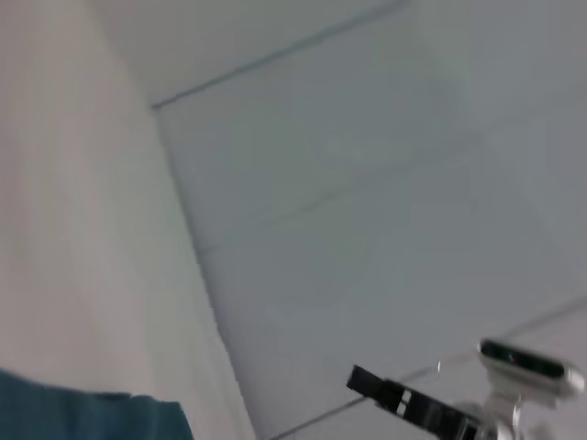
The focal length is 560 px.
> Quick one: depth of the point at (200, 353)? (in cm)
81.4 centimetres
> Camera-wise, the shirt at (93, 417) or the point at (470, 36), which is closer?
the shirt at (93, 417)
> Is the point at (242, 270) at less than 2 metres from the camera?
yes
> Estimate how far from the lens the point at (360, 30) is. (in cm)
125.3 centimetres
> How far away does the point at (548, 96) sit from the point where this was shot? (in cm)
110.5 centimetres
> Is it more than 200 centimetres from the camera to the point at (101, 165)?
no
